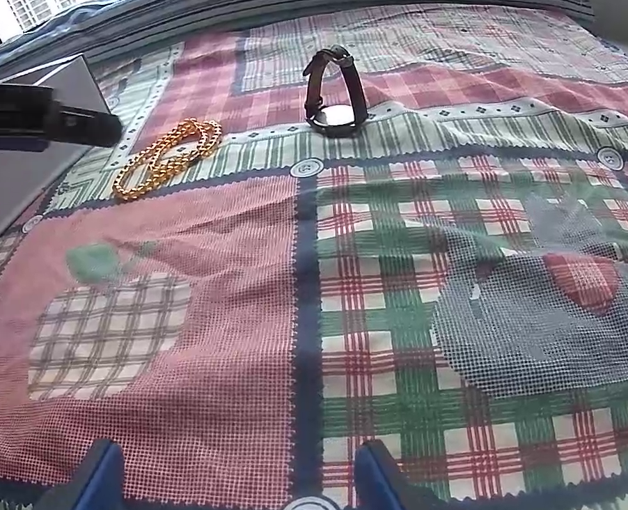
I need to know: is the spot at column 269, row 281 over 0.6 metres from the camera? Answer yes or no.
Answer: no
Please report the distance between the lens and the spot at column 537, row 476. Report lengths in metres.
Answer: 0.138 metres
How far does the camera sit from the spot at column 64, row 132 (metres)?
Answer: 0.168 metres
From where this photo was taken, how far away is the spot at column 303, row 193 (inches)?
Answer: 10.8 inches
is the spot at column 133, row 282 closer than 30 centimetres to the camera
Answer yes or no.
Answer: yes
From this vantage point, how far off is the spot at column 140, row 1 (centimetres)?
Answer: 58.2 centimetres
